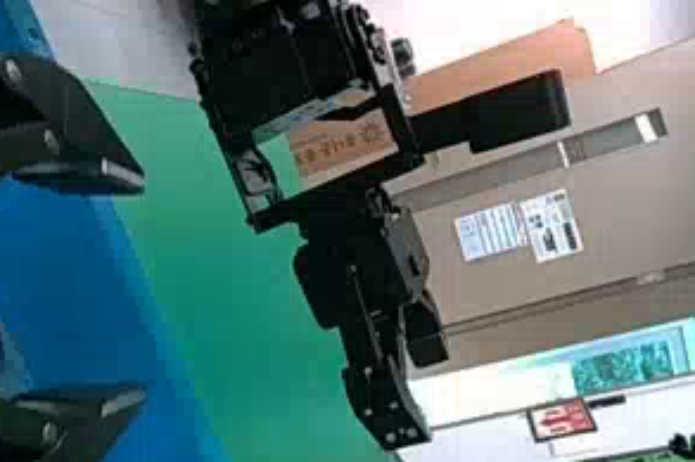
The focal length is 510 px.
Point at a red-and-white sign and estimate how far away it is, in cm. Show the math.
Location: (563, 420)
Endpoints: (532, 425), (588, 414)
Size in the image = √((588 - 532)² + (425 - 414)²) = 57 px
Actual size ≈ 16.2 cm
Distance = focal length × actual size / size in the image = 510 × 16.2 / 57 = 144.9 cm
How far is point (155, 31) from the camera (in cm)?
219.7
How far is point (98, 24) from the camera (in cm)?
179.7
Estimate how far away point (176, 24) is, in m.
2.427
